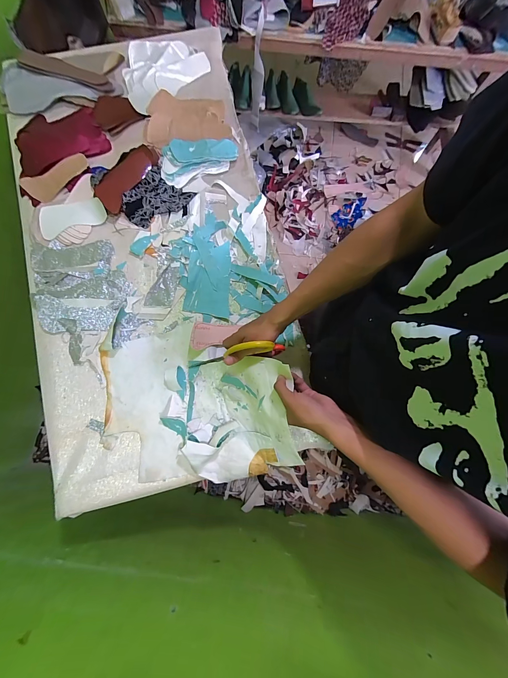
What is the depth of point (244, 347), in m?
0.548
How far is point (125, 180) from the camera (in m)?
0.707
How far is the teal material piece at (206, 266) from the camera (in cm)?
66.4
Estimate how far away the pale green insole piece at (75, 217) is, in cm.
67.3
